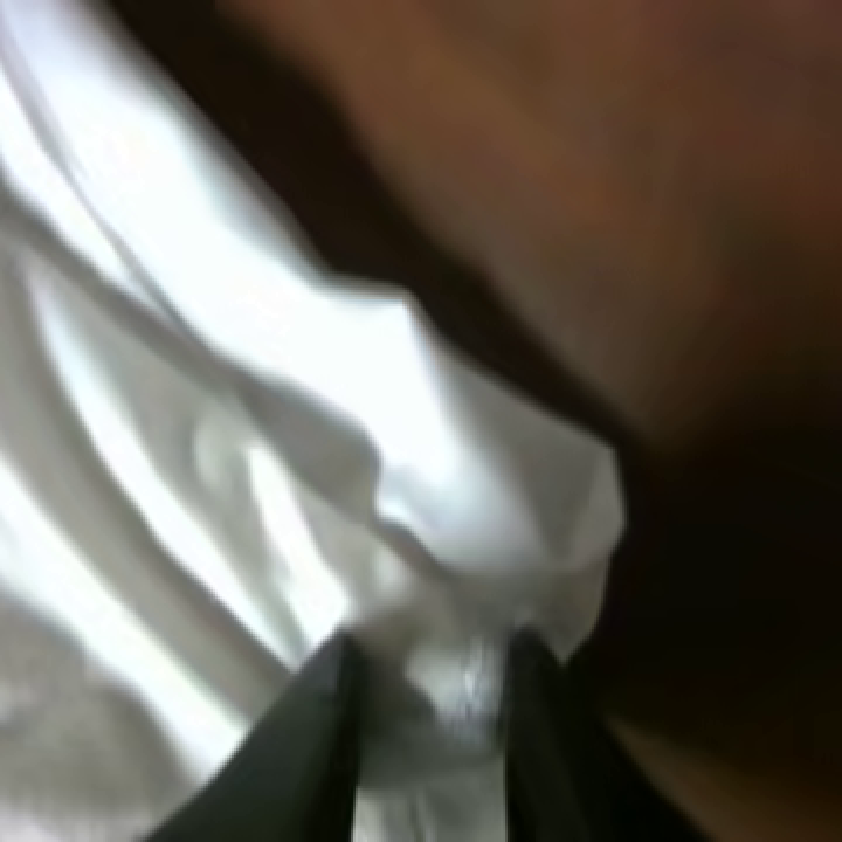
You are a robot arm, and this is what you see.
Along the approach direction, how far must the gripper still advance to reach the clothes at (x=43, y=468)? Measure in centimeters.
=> 3.2
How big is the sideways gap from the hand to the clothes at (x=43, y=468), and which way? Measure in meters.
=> 0.061 to the left
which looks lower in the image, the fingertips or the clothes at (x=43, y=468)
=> the fingertips
